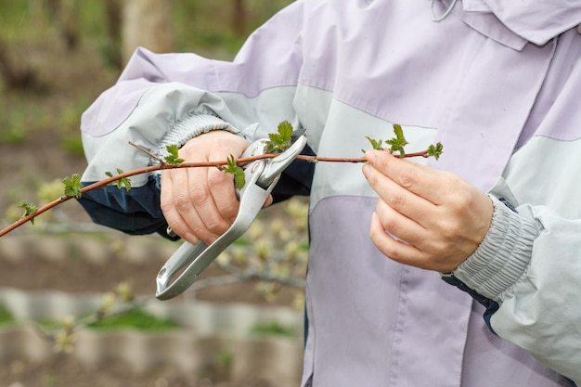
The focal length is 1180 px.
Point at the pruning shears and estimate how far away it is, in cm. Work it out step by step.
Location: (242, 221)
Edges: (161, 299), (300, 134)
Span in pixels = √((300 − 161)² + (299 − 134)²) = 216 px
True span ≈ 20.5 cm
Depth = focal length × true span / span in pixels = 1180 × 20.5 / 216 = 112.0 cm
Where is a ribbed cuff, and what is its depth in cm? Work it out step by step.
Location: (499, 253)
Edges: (478, 292), (521, 216)
Span in pixels = √((521 − 478)² + (292 − 216)²) = 87 px
True span ≈ 7.8 cm
Depth = focal length × true span / span in pixels = 1180 × 7.8 / 87 = 105.8 cm
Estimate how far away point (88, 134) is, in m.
1.30
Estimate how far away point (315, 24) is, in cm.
130.0
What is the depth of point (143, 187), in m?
1.23
